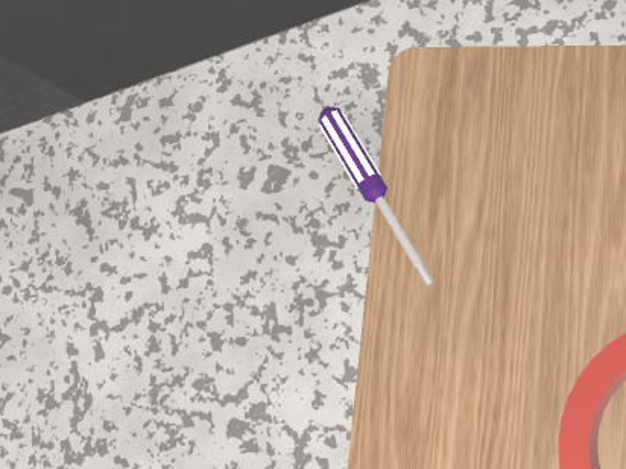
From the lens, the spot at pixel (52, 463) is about 47 cm away.
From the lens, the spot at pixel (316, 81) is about 46 cm away.
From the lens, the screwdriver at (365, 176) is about 43 cm away.
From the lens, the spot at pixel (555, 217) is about 41 cm away.
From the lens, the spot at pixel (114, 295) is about 48 cm away.
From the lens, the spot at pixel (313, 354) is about 44 cm away.
